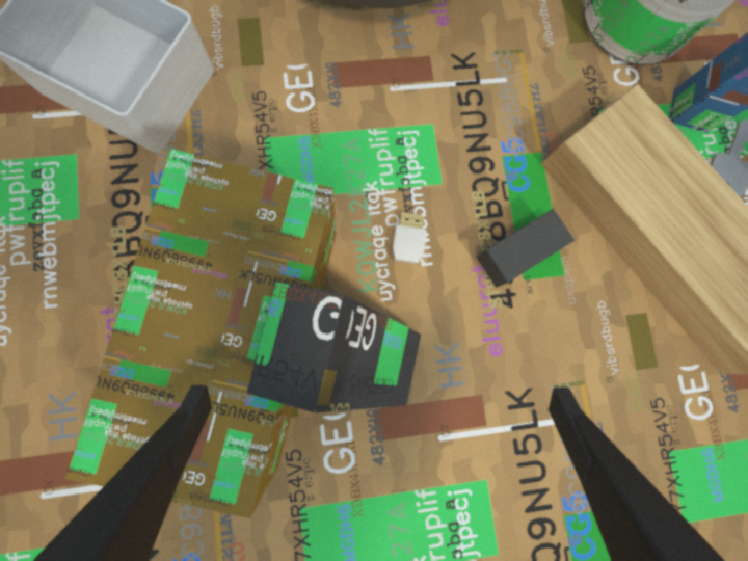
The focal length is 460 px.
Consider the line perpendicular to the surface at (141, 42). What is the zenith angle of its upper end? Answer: 0 deg.
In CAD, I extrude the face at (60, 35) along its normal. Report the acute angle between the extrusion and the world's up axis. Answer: 90 deg.
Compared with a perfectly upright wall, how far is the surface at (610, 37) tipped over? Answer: 0 deg.
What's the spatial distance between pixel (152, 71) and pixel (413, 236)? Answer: 19.3 cm.
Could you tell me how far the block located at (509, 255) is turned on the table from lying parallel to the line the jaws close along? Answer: 32 deg.
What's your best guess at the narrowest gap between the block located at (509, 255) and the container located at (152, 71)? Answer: 20.0 cm.
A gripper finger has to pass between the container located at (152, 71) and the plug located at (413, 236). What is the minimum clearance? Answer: 14.7 cm.
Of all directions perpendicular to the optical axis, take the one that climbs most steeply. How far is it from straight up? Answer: 81 deg.
